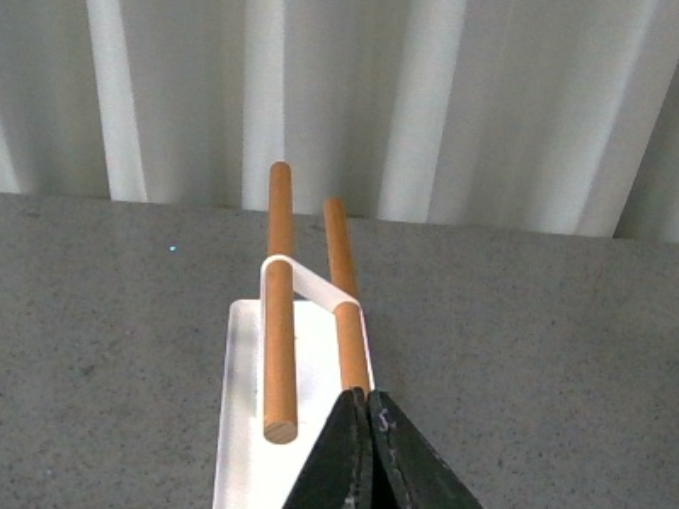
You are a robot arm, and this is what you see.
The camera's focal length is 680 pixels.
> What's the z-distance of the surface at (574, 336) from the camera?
57.0 centimeters
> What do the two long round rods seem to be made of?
They seem to be made of wood.
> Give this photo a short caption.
Two rods on a white holder
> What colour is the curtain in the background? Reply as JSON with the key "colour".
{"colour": "white"}
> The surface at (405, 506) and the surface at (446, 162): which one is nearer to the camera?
the surface at (405, 506)
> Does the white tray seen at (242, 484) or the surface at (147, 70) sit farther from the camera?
the surface at (147, 70)
